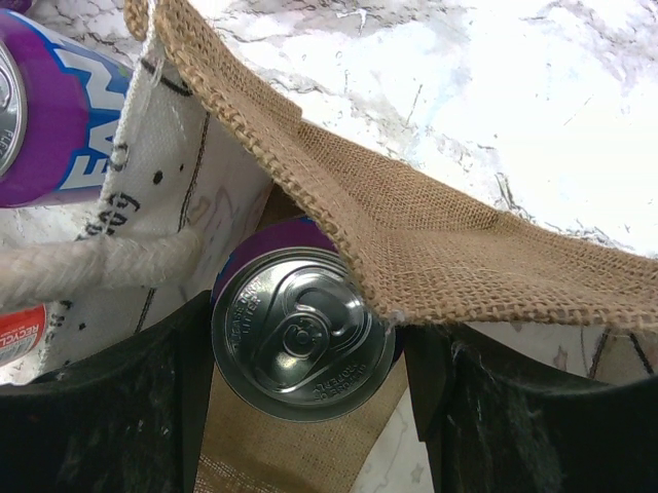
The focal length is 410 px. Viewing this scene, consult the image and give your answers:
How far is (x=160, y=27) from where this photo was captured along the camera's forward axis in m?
0.077

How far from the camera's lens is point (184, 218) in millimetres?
124

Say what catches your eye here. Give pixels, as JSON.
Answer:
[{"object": "burlap side panel", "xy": [411, 236]}]

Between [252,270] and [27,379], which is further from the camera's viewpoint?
[27,379]

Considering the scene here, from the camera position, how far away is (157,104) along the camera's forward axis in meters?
0.088

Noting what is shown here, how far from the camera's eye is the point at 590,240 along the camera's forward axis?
8.46 inches

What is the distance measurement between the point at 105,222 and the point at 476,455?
0.302 ft

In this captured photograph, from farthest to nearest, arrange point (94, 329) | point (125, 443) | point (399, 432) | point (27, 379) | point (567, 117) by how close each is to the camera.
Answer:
1. point (27, 379)
2. point (399, 432)
3. point (567, 117)
4. point (94, 329)
5. point (125, 443)

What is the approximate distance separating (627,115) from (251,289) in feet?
0.693

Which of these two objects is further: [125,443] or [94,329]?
[94,329]

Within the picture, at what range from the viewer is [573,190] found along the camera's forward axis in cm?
21.2

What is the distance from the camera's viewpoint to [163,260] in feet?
0.378

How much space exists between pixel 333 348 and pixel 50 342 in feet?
0.230

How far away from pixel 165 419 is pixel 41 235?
21.6 centimetres

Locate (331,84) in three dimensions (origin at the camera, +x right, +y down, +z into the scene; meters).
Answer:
(0.000, -0.088, 0.217)

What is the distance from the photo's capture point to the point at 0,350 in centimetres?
21.9

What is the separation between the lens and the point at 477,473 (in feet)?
0.258

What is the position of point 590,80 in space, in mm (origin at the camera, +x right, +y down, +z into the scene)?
(132, -85, 204)
